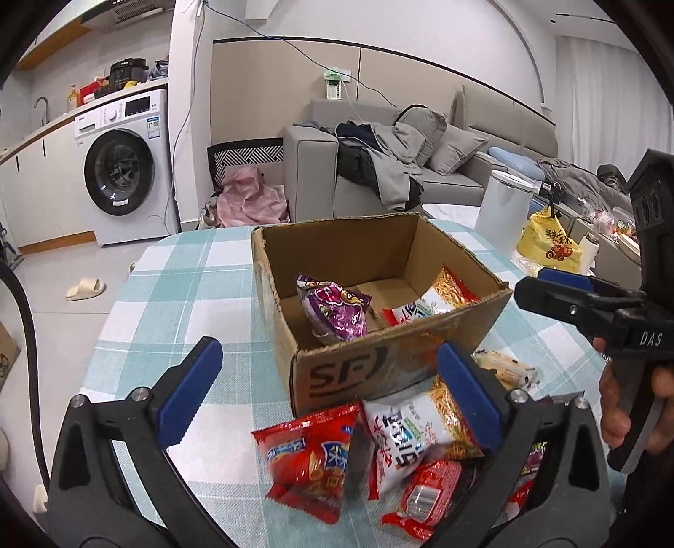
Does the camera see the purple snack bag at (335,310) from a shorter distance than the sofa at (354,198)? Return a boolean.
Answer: true
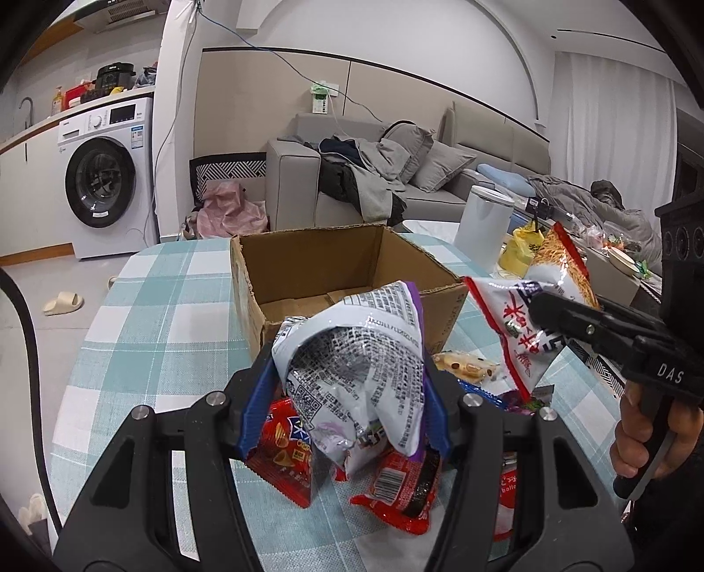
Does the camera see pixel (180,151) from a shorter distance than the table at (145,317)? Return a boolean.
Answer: false
